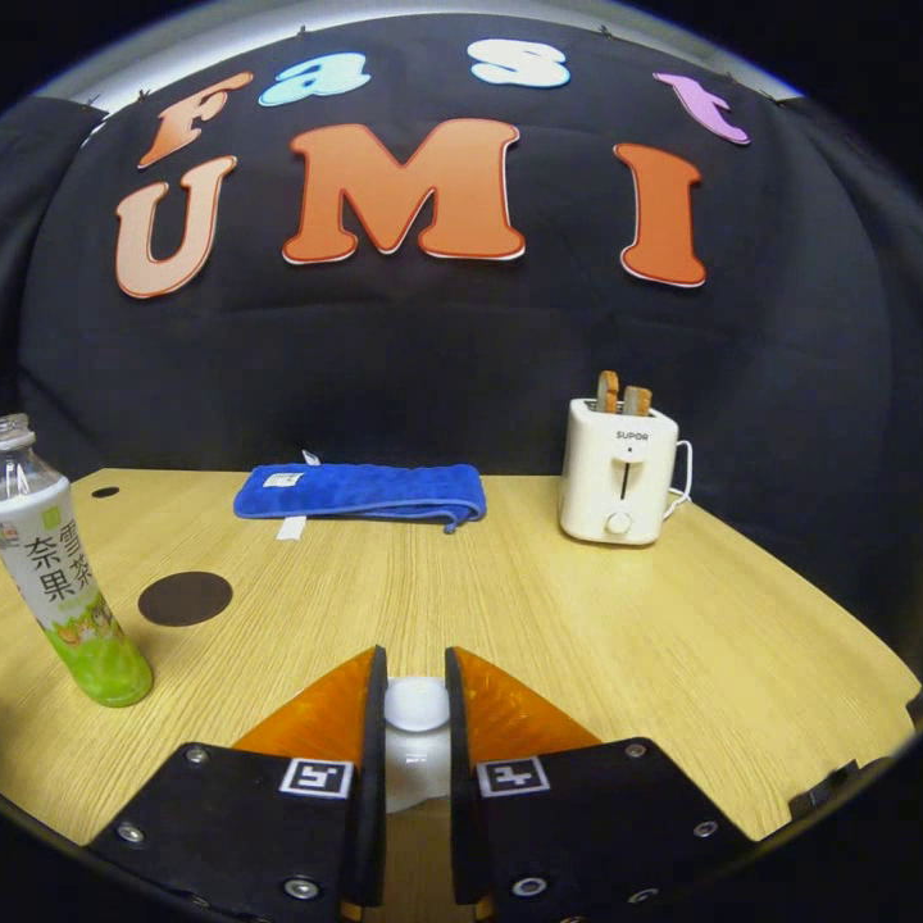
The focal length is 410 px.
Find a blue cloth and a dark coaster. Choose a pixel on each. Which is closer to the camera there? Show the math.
Blue cloth: pixel (369, 491), depth ~ 59.0 cm
Dark coaster: pixel (186, 598), depth ~ 34.2 cm
Comparison: 34.2 < 59.0
Closer to the camera: dark coaster
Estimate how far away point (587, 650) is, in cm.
27.1
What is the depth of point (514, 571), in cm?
41.8
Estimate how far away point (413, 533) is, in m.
0.520
